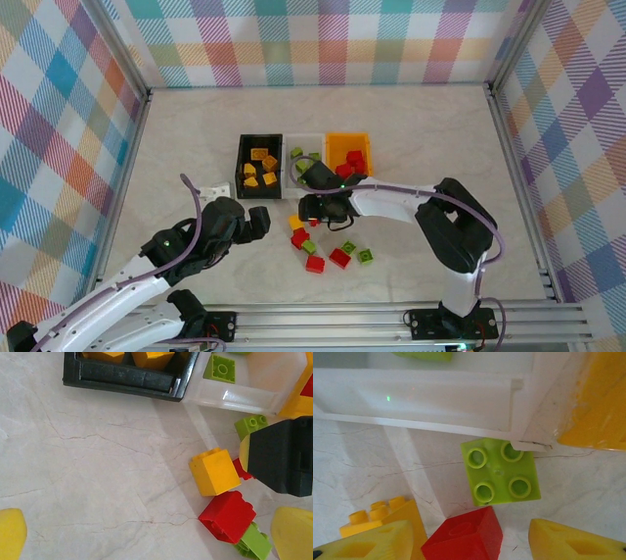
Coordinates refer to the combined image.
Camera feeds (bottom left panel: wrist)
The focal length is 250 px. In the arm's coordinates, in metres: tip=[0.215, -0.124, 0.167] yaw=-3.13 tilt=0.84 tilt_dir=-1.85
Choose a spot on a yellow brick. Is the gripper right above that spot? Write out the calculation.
Yellow brick: pixel (214, 471)
Going straight down, the gripper lands at: (96, 518)
Offset right in the picture ~ 0.109 m
Offset up in the picture ~ 0.043 m
Picture right, in the arm's axes = (cos(yaw), sin(yaw)) = (cos(-3.13), sin(-3.13)) = (-1.000, -0.012)
Picture up, in the arm's axes = (-sin(yaw), cos(yaw)) = (0.012, -1.000)
Move = offset right * picture right + offset up * picture up = 0.109 * (-1.000, -0.012) + 0.043 * (0.012, -1.000) = (-0.108, -0.044) m
Target = tip + move = (0.215, -0.124) + (-0.108, -0.044) = (0.107, -0.168) m
Distance to move = sqrt((-0.108)**2 + (-0.044)**2) = 0.117 m
Lined up (within 0.02 m)? 0.117 >= 0.02, so no
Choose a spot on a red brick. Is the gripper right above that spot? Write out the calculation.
Red brick: pixel (228, 515)
Going straight down, the gripper lands at: (96, 518)
Offset right in the picture ~ 0.120 m
Offset up in the picture ~ 0.002 m
Picture right, in the arm's axes = (cos(yaw), sin(yaw)) = (cos(-3.13), sin(-3.13)) = (-1.000, -0.012)
Picture up, in the arm's axes = (-sin(yaw), cos(yaw)) = (0.012, -1.000)
Move = offset right * picture right + offset up * picture up = 0.120 * (-1.000, -0.012) + 0.002 * (0.012, -1.000) = (-0.120, -0.003) m
Target = tip + move = (0.215, -0.124) + (-0.120, -0.003) = (0.095, -0.127) m
Distance to move = sqrt((-0.120)**2 + (-0.003)**2) = 0.120 m
Lined up (within 0.02 m)? 0.120 >= 0.02, so no
